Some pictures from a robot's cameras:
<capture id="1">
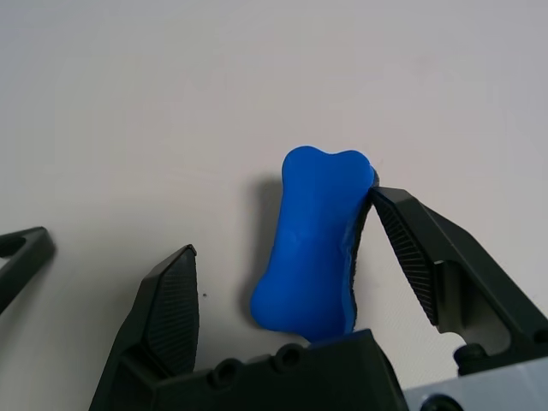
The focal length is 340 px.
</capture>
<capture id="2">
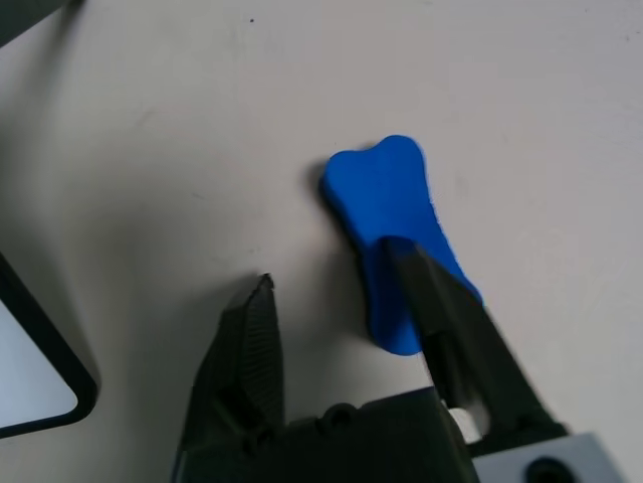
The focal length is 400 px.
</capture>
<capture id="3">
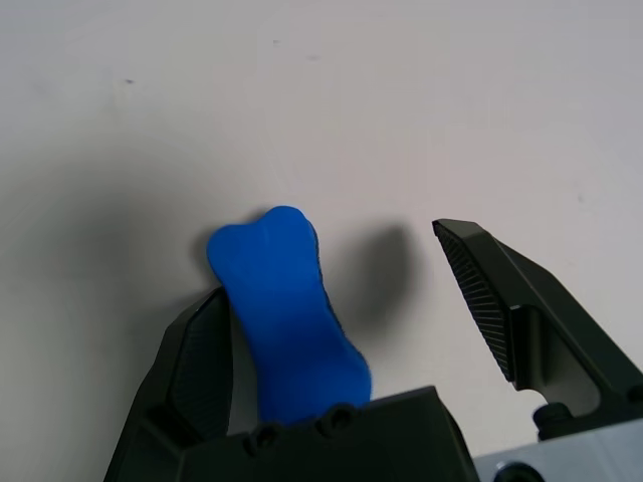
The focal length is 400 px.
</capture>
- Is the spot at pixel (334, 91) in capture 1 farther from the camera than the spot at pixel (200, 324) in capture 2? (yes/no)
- yes
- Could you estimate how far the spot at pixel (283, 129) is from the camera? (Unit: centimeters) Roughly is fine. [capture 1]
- 19 cm
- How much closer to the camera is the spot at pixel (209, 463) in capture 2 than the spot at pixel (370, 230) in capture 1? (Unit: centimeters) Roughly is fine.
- 11 cm
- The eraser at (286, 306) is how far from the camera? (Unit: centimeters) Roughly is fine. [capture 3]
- 13 cm
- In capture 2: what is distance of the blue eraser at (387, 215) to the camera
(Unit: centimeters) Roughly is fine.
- 16 cm
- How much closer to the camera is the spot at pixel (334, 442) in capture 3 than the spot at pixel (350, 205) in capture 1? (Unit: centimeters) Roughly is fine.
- 6 cm
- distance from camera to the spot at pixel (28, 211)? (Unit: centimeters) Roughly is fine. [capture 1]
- 17 cm
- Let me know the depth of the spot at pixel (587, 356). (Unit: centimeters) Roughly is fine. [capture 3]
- 7 cm
